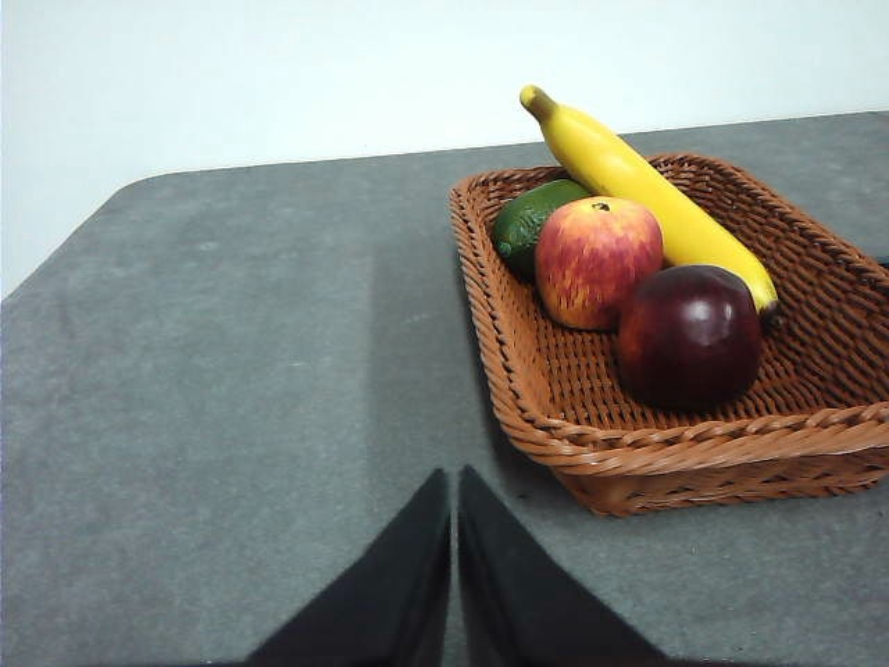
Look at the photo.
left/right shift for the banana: 12 cm right
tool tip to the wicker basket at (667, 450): 11 cm
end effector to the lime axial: 28 cm
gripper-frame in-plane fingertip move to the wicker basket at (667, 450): 7 cm right, 4 cm down
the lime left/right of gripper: right
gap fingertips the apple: 22 cm
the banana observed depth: 39 cm
